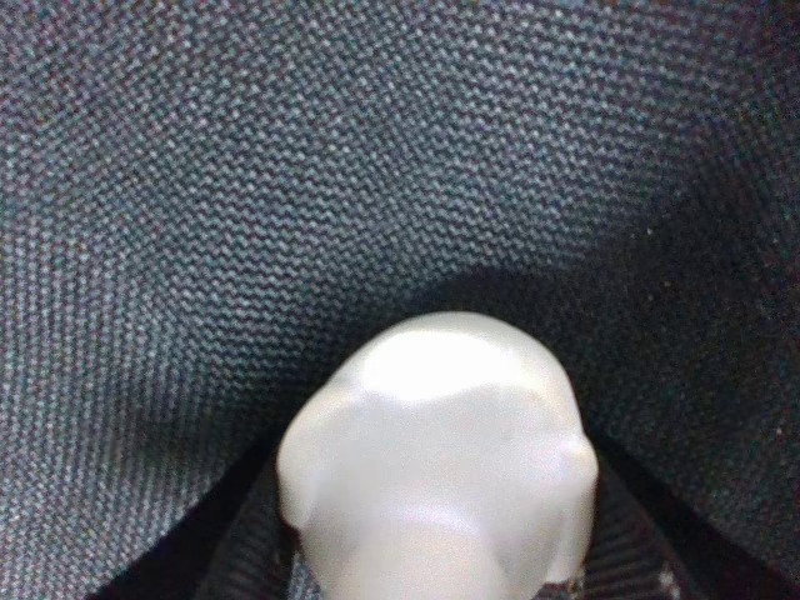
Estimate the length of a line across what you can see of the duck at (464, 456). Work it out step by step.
Physical span ≈ 4.2 cm
Endpoints: (278, 456), (595, 456)
Span in the image = 595 - 278 = 317 px
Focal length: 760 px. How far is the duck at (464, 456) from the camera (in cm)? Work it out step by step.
Depth = focal length · physical span / span in the image = 760 · 4.2 / 317 = 10.1 cm
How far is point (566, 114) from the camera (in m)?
0.109
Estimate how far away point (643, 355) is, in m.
0.121
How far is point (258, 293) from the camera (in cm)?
12.2
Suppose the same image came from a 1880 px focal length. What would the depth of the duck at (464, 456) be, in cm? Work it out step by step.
Depth = focal length · physical span / span in the image = 1880 · 4.2 / 317 = 24.9 cm
